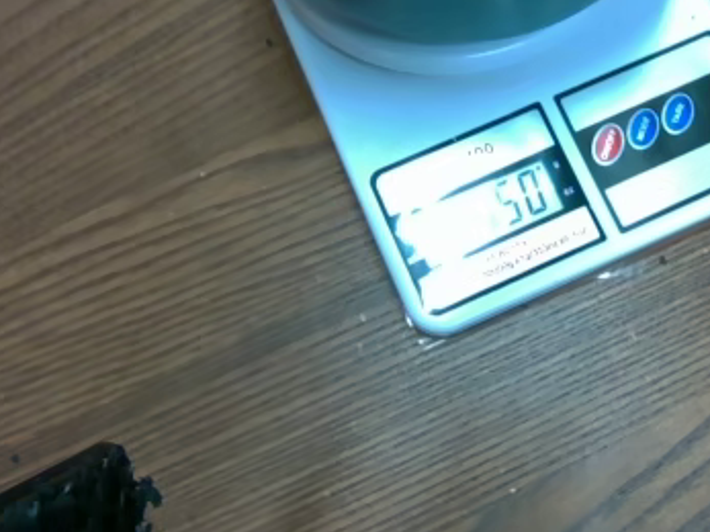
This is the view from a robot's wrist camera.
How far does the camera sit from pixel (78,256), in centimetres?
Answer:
27.4 centimetres.
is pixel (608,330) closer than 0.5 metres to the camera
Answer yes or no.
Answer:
Yes.
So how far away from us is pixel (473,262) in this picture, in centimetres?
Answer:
22.7 centimetres.
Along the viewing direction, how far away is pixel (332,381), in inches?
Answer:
9.5 inches.
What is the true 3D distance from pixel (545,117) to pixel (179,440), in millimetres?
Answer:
173 millimetres.
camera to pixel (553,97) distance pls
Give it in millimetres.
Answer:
232 millimetres.
